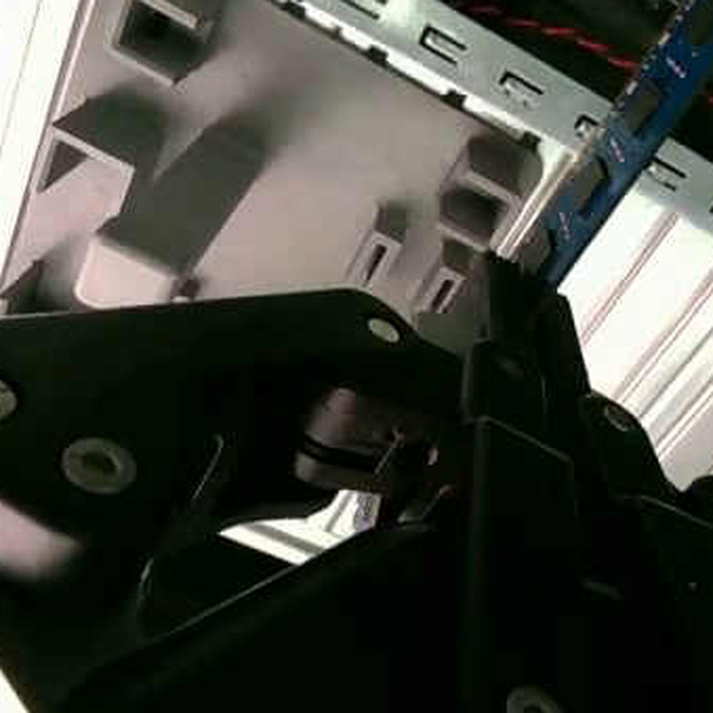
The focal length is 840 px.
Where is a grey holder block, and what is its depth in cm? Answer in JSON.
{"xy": [169, 11], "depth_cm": 31.8}
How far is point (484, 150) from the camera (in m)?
0.371
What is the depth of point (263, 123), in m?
0.378
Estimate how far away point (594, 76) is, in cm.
21.4
